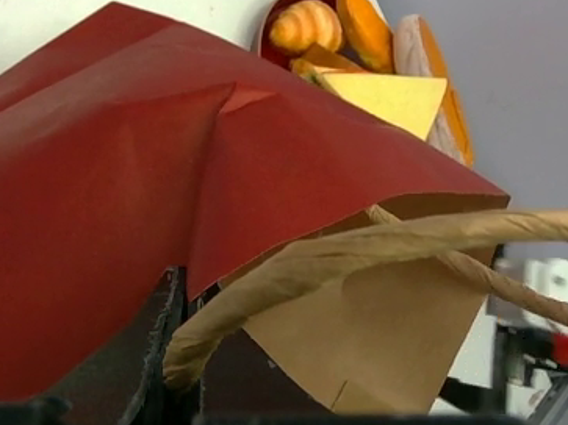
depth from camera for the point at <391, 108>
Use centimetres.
60.8 centimetres
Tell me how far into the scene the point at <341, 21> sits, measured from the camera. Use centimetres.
69.6 centimetres
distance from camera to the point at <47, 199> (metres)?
0.181 metres
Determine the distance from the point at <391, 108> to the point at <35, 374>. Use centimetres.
50.6 centimetres
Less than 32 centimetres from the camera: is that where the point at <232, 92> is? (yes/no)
Yes
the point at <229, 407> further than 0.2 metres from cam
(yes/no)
No
